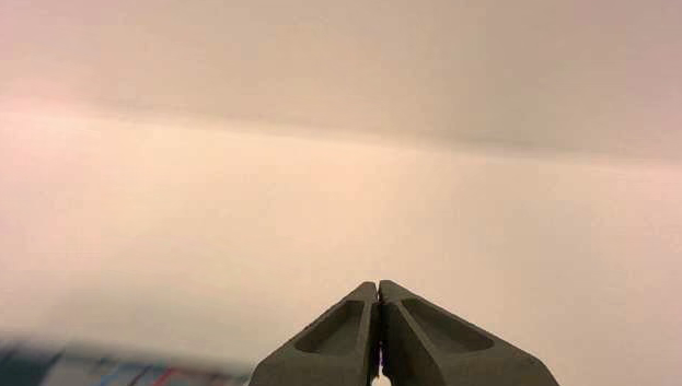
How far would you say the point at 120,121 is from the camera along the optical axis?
29.44 inches

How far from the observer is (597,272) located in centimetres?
48.9

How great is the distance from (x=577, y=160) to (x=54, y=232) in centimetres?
68.3

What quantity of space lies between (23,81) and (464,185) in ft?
2.29

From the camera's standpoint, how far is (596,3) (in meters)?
0.46

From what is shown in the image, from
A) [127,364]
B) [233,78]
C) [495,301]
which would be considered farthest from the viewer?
[233,78]

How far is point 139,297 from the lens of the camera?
20.88 inches

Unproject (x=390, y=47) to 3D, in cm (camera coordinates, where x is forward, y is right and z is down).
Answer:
(54.6, 5.8, -16.8)

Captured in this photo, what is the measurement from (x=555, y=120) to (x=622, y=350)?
0.27 m

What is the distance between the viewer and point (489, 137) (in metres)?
0.60

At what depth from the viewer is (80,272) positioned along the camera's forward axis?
1.848 feet

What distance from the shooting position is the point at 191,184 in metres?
0.65

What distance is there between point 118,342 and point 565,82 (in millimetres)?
569

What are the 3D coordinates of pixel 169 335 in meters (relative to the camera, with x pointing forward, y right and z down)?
(0.494, -0.183, 0.153)

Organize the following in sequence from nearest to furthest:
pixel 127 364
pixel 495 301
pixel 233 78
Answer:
1. pixel 127 364
2. pixel 495 301
3. pixel 233 78

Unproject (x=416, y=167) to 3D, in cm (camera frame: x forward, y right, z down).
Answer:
(62.1, 10.1, -3.3)

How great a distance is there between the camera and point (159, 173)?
0.67 m

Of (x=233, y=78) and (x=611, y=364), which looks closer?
(x=611, y=364)

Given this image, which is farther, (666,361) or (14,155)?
(14,155)

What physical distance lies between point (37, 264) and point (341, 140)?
0.42m

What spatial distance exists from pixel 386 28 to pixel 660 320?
41.9cm

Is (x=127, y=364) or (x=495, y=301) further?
(x=495, y=301)

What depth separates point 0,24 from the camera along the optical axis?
68.2 centimetres
